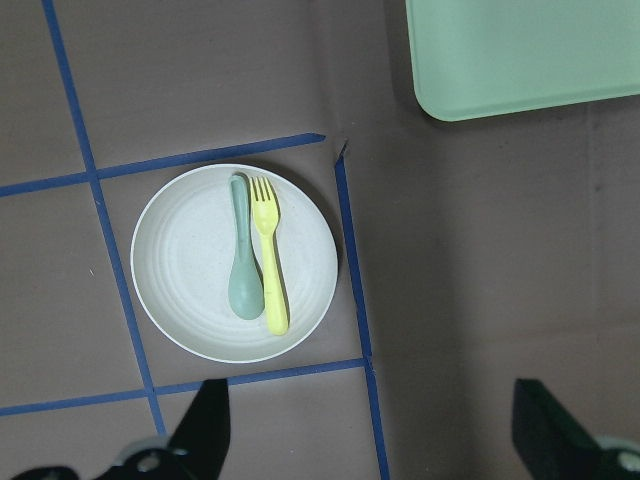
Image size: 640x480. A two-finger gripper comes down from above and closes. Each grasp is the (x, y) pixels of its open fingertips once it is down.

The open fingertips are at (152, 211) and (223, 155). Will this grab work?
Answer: No

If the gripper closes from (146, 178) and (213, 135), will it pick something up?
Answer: No

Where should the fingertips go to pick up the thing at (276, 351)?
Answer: [[219, 286], [287, 232]]

